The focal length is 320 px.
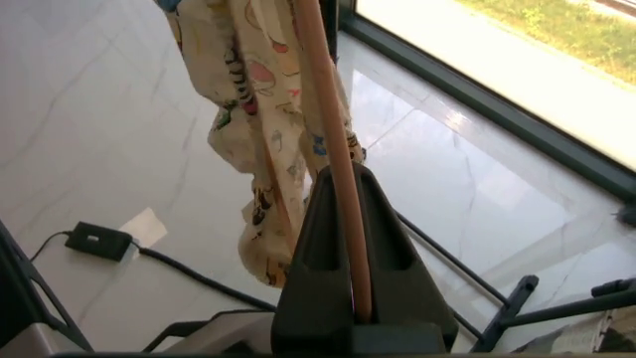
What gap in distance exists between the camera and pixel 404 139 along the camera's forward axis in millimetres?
1201

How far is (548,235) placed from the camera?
1.012 m

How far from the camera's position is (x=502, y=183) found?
108.5 cm

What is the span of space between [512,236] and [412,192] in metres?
0.336

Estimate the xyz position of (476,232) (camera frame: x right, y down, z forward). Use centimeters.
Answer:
(52.1, 17.1, 103.9)

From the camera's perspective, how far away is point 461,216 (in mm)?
1064

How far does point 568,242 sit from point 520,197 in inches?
7.63

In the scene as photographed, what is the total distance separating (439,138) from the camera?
1.183 m

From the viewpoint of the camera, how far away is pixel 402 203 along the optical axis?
1.110 meters

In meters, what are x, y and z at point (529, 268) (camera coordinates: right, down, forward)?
(0.656, 0.276, 0.979)

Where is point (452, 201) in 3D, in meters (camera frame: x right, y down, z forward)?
(0.463, 0.074, 1.087)

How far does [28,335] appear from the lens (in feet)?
0.962

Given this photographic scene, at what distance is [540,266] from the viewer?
0.982 metres

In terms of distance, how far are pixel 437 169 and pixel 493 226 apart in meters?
0.257

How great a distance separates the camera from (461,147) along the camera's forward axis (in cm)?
115.6
